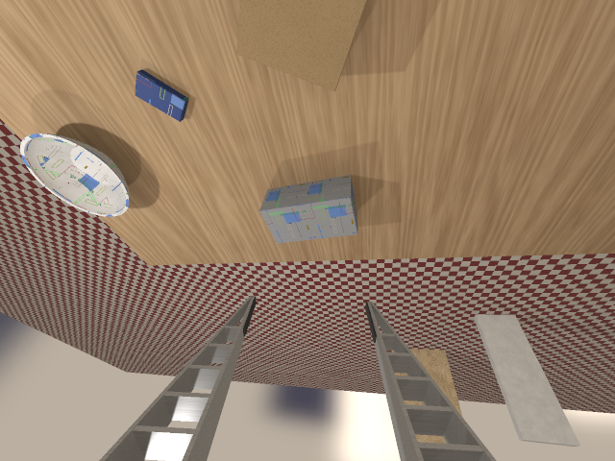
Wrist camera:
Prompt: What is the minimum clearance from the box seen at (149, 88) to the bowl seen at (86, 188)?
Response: approx. 10.0 cm

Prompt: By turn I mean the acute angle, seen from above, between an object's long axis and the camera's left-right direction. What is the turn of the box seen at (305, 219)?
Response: approx. 16°

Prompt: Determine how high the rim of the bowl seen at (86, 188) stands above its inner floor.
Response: approx. 3.5 cm

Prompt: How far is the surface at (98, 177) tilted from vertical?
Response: approx. 90°

